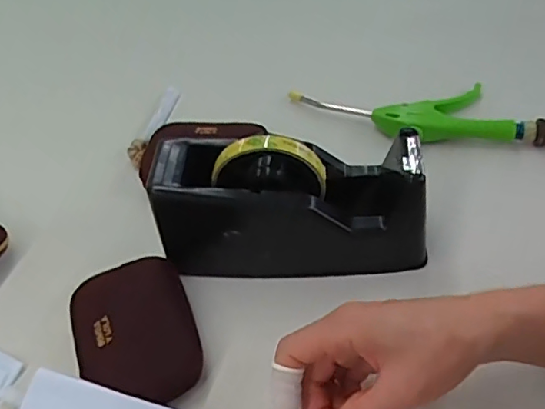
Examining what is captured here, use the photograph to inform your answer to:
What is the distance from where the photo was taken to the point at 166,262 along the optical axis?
425mm

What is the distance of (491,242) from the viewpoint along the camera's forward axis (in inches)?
17.67

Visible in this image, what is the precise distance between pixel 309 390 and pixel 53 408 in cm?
16.5

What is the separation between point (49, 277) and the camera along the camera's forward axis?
0.451m

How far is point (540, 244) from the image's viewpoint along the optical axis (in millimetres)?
438

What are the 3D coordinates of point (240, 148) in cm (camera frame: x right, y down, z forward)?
(-2.2, -3.8, 37.9)

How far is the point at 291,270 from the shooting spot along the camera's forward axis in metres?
0.424

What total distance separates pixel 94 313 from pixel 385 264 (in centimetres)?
21.6

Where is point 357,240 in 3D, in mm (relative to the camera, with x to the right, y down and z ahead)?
(62, 26, 397)

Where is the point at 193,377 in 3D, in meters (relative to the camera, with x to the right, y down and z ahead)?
(-0.054, 0.119, 0.380)

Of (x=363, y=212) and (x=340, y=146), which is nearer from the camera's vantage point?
(x=363, y=212)

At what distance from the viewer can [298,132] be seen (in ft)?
1.882

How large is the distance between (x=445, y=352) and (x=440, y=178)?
0.225 m

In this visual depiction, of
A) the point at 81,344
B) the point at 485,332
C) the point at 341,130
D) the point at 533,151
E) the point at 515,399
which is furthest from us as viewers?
the point at 341,130

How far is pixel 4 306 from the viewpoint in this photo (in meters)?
0.440

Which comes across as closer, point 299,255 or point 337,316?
point 337,316

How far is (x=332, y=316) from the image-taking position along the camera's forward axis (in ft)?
1.017

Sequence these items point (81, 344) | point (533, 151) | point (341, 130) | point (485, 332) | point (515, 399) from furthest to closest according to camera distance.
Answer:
point (341, 130)
point (533, 151)
point (81, 344)
point (515, 399)
point (485, 332)

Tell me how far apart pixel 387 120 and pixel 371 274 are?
0.155 metres

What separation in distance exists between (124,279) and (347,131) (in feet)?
0.829

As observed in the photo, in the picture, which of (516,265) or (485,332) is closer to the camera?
(485,332)

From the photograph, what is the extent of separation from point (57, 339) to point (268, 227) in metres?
0.175

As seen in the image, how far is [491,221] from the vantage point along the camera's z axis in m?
0.460
